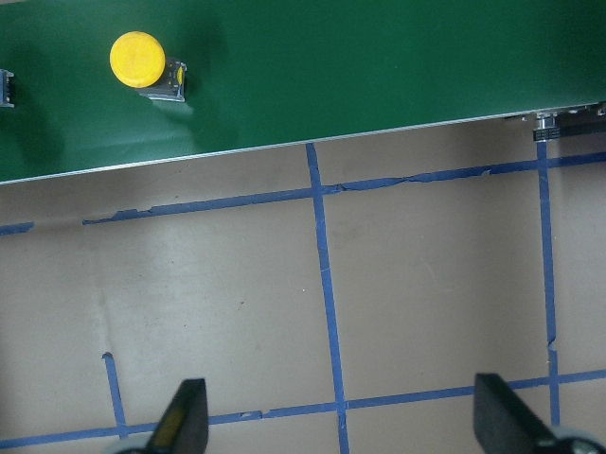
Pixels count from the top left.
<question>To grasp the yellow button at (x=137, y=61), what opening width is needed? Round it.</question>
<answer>Roughly 4cm</answer>
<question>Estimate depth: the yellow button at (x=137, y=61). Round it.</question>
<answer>Roughly 32cm</answer>
